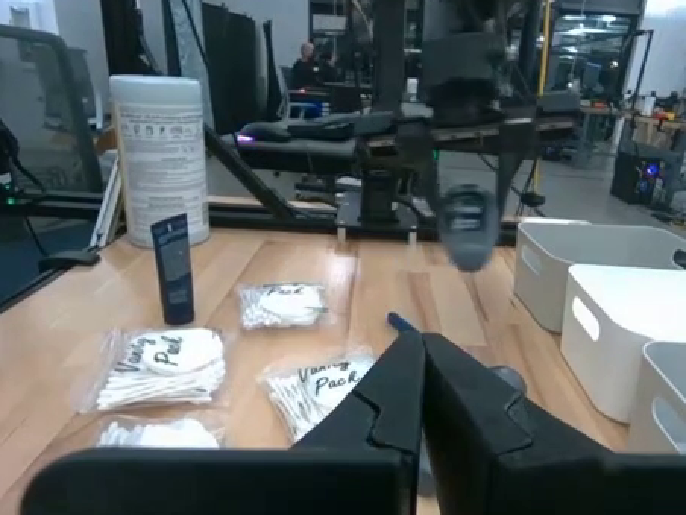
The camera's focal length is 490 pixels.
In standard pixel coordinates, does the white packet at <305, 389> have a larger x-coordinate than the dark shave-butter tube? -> yes
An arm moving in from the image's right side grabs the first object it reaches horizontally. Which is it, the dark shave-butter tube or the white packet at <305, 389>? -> the white packet
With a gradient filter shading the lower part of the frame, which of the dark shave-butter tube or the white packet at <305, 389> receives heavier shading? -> the white packet
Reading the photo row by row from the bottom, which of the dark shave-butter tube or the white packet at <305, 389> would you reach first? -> the white packet
